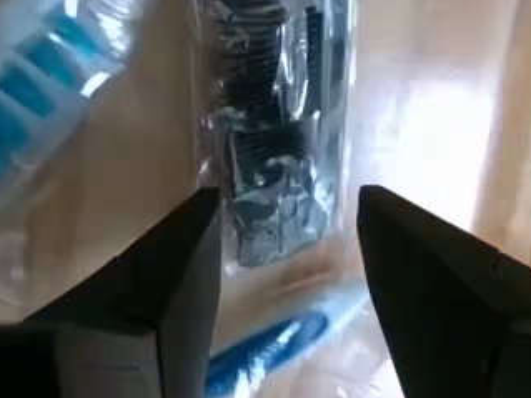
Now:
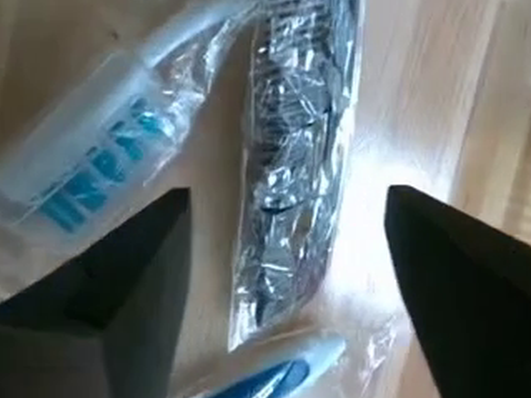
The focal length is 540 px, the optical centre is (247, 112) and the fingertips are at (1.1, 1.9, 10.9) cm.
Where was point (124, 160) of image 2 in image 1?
[42, 81]
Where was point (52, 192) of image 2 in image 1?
out of view
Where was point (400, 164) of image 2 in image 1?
[428, 77]
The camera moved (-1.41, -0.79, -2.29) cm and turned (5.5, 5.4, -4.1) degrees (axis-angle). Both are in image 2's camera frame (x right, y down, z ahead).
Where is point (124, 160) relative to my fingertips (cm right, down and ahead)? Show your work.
Same point in image 1: (42, 81)
Lens distortion: small
Corrected for the turn = (42, 81) rotated by (-5.5, -5.4, 4.1) degrees = (-17, 116)
Parallax in x = -17 - 124 = -141 px
Pixels from centre = -17 - 247 = -264 px
Depth = (focal length · move right - pixels from centre · move ahead) / parallax = (540 · (-1.41) - (-264) · (-2.29)) / (-141) = (-761.4 - 604.56) / (-141) = -1365.96 / (-141) = 9.7 cm
Right of the camera = (x - centre x) · depth / focal length = (124 - 247) · 9.7 / 540 = -2.2 cm
Down from the camera = (y - centre y) · depth / focal length = (160 - 112) · 9.7 / 540 = 0.9 cm
Offset = (right, down, depth) - fingertips = (-2.2, 0.9, 9.7) - (1.1, 1.9, 10.9) = (-3.3, -1.0, -1.2) cm
Between the fingers? maybe
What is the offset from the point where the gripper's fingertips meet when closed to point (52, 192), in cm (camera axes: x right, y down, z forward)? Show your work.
Same point in image 1: out of view, so can't triangulate
Depth by eye ≈ 9.7 cm
Right of the camera = (x - centre x) · depth / focal length = (52 - 247) · 9.7 / 540 = -3.5 cm
Down from the camera = (y - centre y) · depth / focal length = (192 - 112) · 9.7 / 540 = 1.4 cm
Offset = (right, down, depth) - fingertips = (-3.5, 1.4, 9.7) - (1.1, 1.9, 10.9) = (-4.6, -0.5, -1.2) cm
Between the fingers? maybe
